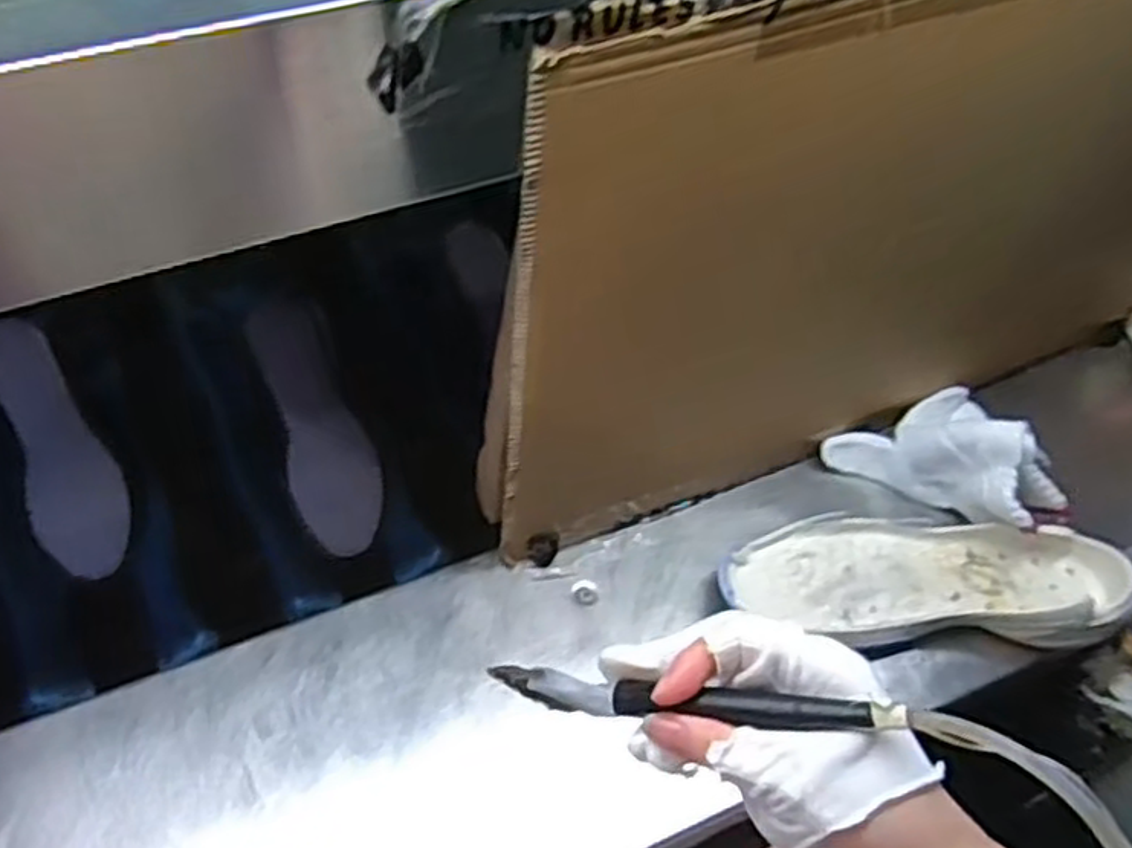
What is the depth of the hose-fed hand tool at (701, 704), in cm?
38.7
